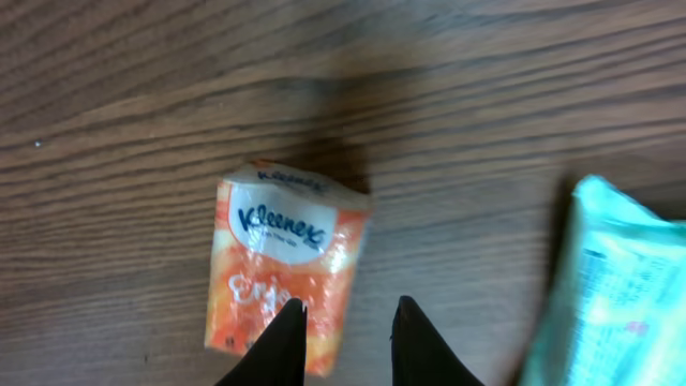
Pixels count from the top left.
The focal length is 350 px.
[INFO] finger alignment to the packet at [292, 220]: left: 1.6 centimeters, then up: 1.4 centimeters
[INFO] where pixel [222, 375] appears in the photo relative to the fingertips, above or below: below
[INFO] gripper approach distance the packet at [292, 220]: 2.8 centimeters
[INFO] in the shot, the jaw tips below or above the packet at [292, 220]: below
